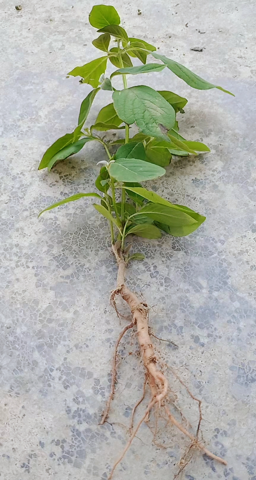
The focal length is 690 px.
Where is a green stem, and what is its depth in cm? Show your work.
Pixel: (126, 132)
Opposite edges: (119, 41), (122, 217)
Size in pixels = sqrt((122 - 119)^2 + (217 - 41)^2) = 176 px
True size ≈ 16.2 cm
Depth = focal length * true size / size in pixels = 690 * 16.2 / 176 = 63.5 cm
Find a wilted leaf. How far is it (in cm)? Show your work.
Pixel: (69, 200)
Opposite edges: (40, 212), (97, 193)
Size in pixels = sqrt((97 - 40)^2 + (212 - 193)^2) = 60 px
True size ≈ 5.3 cm
Depth = focal length * true size / size in pixels = 690 * 5.3 / 60 = 61.0 cm
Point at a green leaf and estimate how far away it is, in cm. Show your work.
Pixel: (165, 202)
Opposite edges: (123, 187), (195, 229)
Size in pixels = sqrt((195 - 123)^2 + (229 - 187)^2) = 83 px
True size ≈ 7.5 cm
Depth = focal length * true size / size in pixels = 690 * 7.5 / 83 = 62.3 cm
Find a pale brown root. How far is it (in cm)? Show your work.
Pixel: (148, 361)
Opposite edges: (113, 246), (213, 459)
Size in pixels = sqrt((213 - 113)^2 + (459 - 246)^2) = 235 px
True size ≈ 20.0 cm
Depth = focal length * true size / size in pixels = 690 * 20.0 / 235 = 58.7 cm
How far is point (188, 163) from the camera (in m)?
0.705
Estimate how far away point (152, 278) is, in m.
0.632
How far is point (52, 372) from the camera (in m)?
0.588
